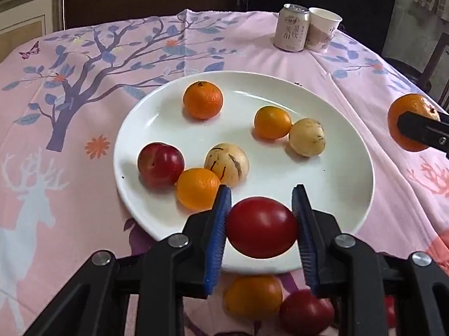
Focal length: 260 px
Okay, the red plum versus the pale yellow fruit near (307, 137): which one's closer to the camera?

The red plum.

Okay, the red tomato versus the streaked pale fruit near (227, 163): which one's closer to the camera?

The red tomato.

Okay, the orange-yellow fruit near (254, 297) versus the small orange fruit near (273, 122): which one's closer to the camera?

The orange-yellow fruit.

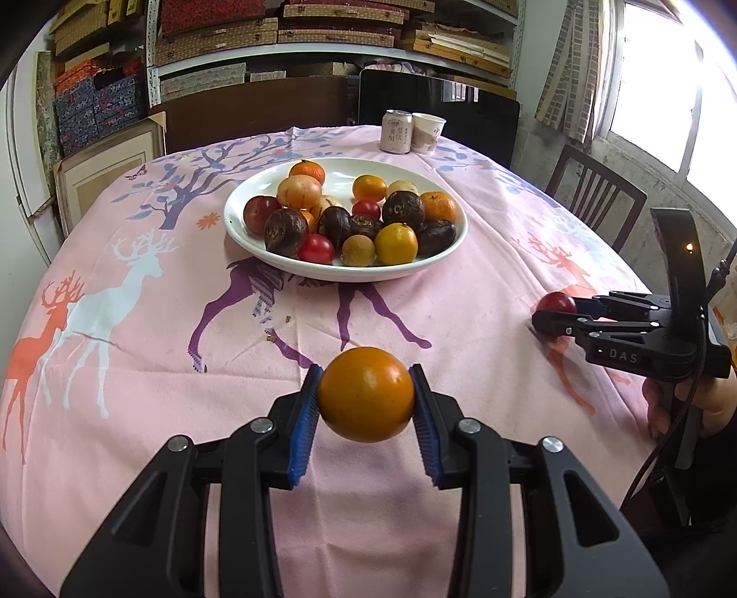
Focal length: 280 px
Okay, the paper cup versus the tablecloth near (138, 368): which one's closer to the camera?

The tablecloth.

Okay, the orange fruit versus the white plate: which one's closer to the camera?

The orange fruit.

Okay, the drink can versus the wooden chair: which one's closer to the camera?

The drink can.

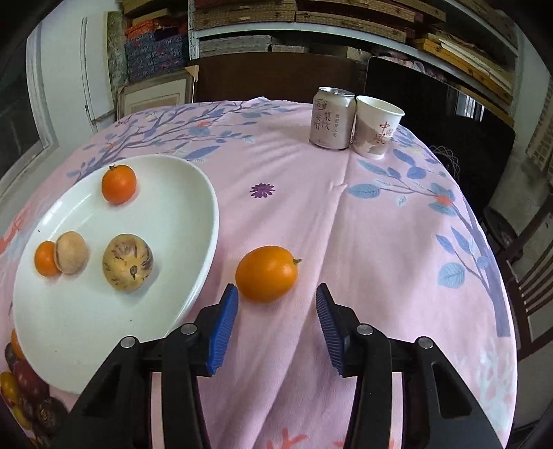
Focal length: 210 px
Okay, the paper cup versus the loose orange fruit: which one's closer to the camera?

The loose orange fruit.

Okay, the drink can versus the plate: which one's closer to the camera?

The plate.

